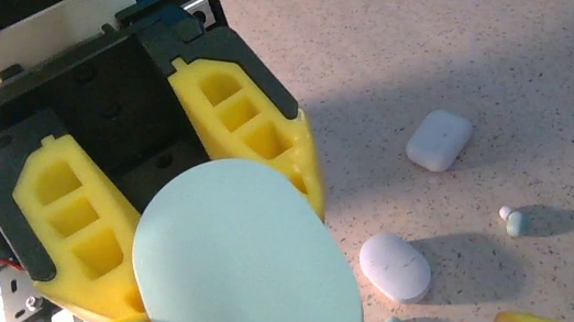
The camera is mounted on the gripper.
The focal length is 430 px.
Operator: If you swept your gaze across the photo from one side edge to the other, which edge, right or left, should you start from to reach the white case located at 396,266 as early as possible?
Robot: Right.
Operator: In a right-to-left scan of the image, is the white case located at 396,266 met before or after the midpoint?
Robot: Before.
